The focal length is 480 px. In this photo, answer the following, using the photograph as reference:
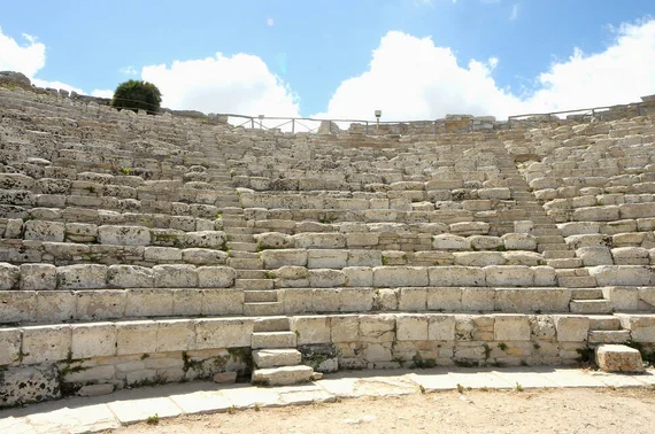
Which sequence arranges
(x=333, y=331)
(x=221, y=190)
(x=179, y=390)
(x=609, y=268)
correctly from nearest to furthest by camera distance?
(x=179, y=390), (x=333, y=331), (x=609, y=268), (x=221, y=190)

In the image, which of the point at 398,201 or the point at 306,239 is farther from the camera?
the point at 398,201

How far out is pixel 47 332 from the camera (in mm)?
5671

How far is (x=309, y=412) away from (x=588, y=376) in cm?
420

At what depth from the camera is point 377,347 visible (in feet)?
23.7

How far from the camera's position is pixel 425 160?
14.5m

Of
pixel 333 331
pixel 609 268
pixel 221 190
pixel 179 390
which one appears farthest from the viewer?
pixel 221 190

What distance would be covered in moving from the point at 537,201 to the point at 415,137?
7663mm

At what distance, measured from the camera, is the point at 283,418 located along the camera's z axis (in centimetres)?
522

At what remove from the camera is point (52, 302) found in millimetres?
6149

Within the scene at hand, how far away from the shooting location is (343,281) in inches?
325

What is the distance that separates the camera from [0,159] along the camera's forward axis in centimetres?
881

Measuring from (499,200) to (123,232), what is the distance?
320 inches

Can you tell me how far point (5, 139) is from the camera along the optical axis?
982 cm

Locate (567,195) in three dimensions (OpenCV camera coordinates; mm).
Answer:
(5548, -493, 11164)

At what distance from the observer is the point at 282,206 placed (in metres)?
10.3

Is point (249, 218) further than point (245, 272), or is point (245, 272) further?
point (249, 218)

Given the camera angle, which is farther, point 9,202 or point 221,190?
point 221,190

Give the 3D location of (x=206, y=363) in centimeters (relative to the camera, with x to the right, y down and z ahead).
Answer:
(-164, 198, 649)

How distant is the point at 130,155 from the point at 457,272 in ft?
25.4

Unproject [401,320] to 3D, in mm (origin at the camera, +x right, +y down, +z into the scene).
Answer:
(1126, 1580, 7313)

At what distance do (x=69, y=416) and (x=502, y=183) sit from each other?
34.3 ft

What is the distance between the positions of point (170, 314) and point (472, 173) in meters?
8.81
